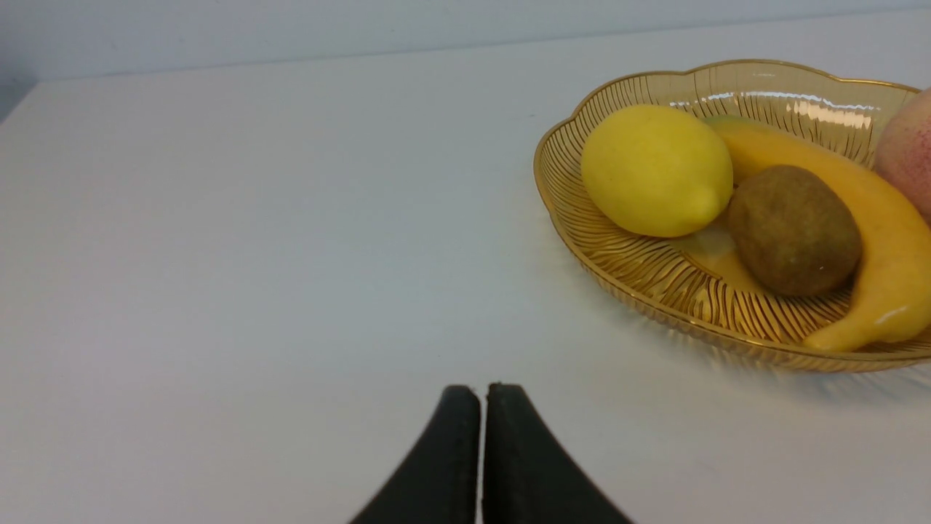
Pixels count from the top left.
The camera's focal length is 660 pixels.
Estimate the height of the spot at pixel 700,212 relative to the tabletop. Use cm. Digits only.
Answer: 3.2
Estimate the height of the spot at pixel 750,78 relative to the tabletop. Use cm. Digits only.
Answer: 4.1
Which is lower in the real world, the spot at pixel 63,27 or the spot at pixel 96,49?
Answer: spot at pixel 96,49
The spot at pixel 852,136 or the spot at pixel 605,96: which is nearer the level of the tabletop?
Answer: spot at pixel 852,136
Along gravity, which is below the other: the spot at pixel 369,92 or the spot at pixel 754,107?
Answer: spot at pixel 369,92
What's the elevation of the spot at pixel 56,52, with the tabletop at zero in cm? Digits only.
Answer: 2.5
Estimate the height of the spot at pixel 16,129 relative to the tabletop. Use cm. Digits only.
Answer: 0.0
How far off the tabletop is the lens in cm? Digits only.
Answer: 23.7
